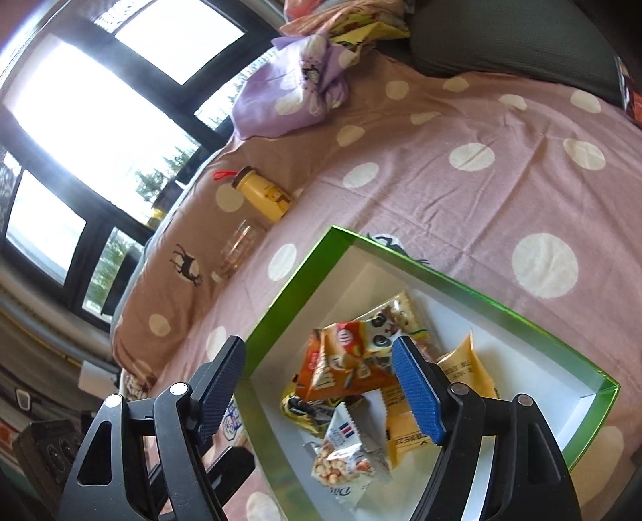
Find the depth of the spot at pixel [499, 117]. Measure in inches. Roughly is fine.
10 inches
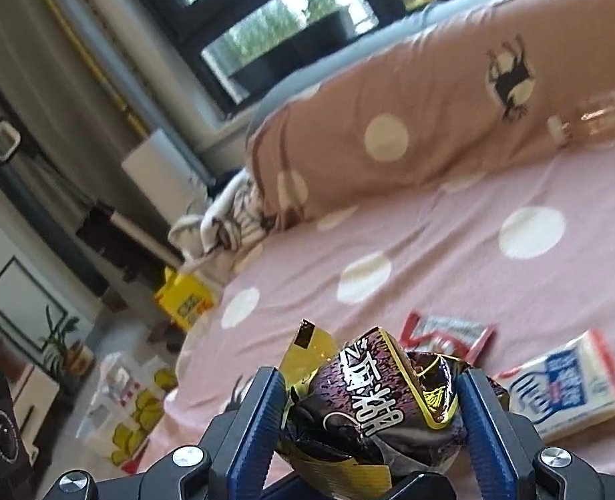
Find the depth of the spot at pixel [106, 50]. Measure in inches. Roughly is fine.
43 inches
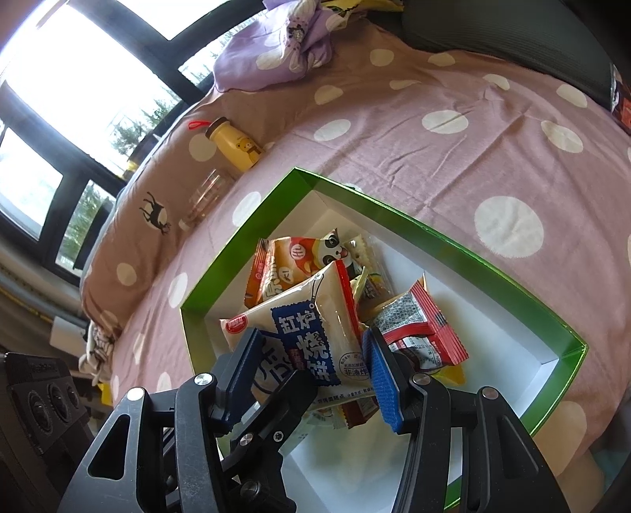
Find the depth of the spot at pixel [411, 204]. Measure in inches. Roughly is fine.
9 inches
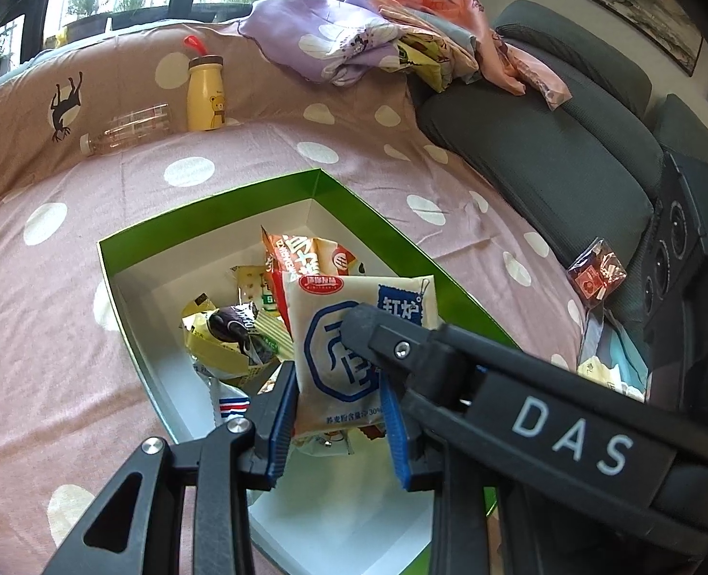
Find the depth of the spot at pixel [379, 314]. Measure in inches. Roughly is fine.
4 inches
